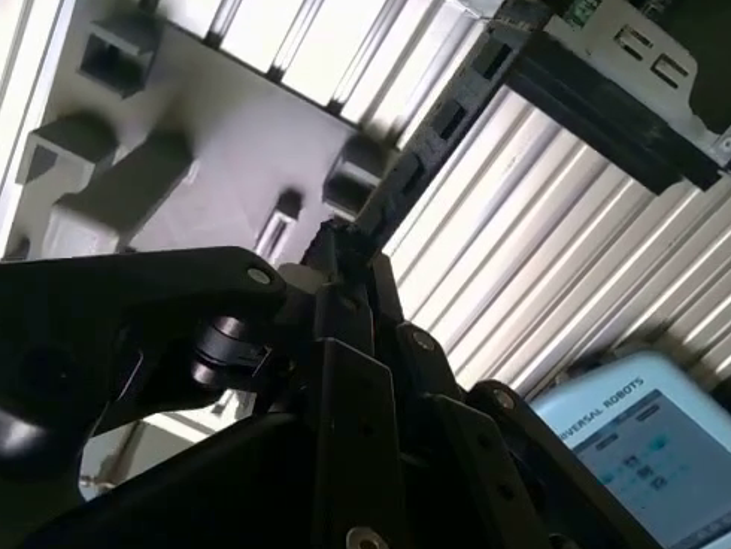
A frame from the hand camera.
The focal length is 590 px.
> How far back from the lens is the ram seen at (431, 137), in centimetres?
14.8 cm.
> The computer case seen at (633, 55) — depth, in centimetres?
18.2 cm.
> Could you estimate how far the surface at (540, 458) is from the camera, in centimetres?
10.4 cm.
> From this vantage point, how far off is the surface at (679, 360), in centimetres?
43.9 cm.
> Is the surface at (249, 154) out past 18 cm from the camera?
Yes.
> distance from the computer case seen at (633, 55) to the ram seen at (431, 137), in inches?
3.1 in.
